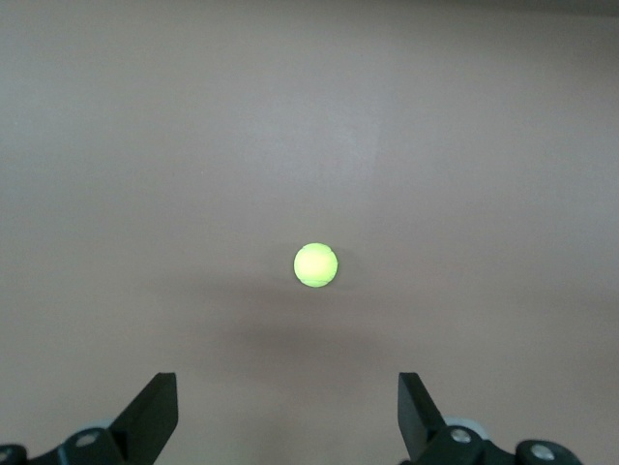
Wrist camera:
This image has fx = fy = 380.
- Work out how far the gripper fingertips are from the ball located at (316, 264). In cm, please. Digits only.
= 38.5
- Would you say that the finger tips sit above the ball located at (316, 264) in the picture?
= no
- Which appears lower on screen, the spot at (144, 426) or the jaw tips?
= the spot at (144, 426)
